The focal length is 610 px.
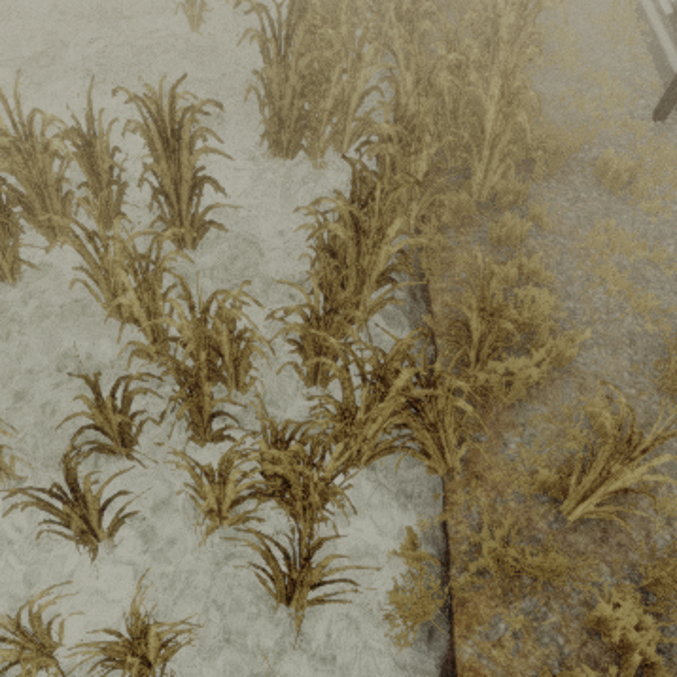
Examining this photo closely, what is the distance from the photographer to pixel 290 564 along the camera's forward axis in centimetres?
369

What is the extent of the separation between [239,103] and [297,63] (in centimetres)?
212

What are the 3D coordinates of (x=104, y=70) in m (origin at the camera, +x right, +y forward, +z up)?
(-3.33, 8.99, 3.71)

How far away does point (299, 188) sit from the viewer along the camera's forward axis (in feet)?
25.9

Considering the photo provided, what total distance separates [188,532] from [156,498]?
44 cm

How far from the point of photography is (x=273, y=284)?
6825mm

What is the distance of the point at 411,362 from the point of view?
425 centimetres

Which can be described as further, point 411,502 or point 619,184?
point 619,184

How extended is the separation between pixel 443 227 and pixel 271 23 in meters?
2.85

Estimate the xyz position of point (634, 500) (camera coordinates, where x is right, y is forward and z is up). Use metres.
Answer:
(2.57, 5.27, -1.44)

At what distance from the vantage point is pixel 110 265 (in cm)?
504

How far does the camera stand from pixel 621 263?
723 centimetres

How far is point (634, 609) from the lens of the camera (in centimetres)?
418

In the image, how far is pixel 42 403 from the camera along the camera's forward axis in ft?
18.2

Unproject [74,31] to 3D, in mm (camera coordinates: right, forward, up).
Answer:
(-3969, 9541, 4499)

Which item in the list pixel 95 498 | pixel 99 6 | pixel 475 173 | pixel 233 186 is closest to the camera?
pixel 95 498

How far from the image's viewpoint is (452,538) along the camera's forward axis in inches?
197

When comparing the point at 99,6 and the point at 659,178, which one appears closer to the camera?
the point at 659,178

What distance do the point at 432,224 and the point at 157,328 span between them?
306 cm

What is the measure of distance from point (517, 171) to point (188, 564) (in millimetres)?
6207

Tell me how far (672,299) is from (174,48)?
768 centimetres

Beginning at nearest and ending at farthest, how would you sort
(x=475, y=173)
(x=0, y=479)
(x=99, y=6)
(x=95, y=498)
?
(x=95, y=498) < (x=0, y=479) < (x=475, y=173) < (x=99, y=6)

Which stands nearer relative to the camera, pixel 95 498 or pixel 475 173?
pixel 95 498
